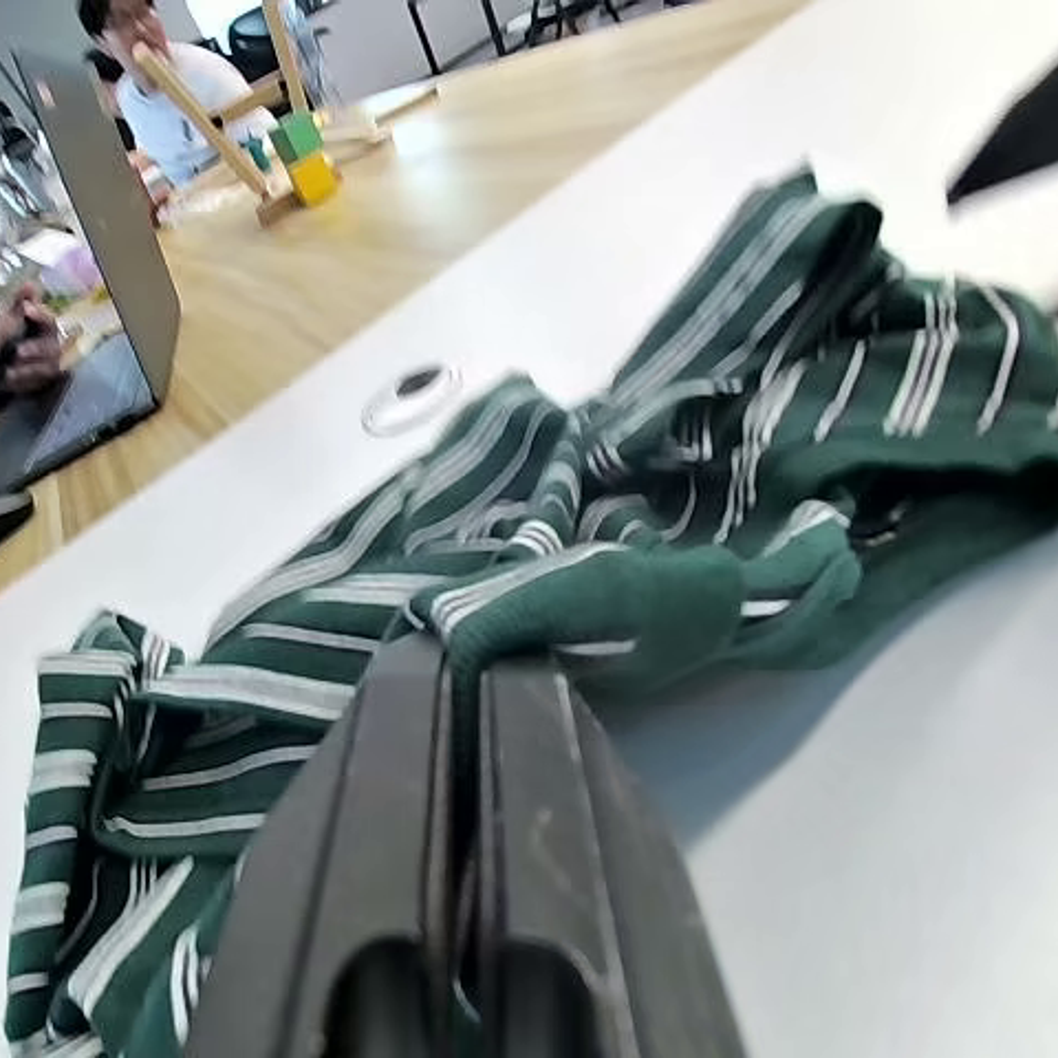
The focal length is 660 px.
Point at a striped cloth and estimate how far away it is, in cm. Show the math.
Pixel: (834, 430)
Opposite edges: (20, 892), (1012, 295)
Apparent size = sqrt((1012 - 20)^2 + (892 - 295)^2) = 1158 px
Real size ≈ 29.5 cm
Distance = focal length * real size / apparent size = 660 * 29.5 / 1158 = 16.8 cm
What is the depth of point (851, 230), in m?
0.181
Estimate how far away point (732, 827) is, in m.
0.143
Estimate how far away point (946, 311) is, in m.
0.178
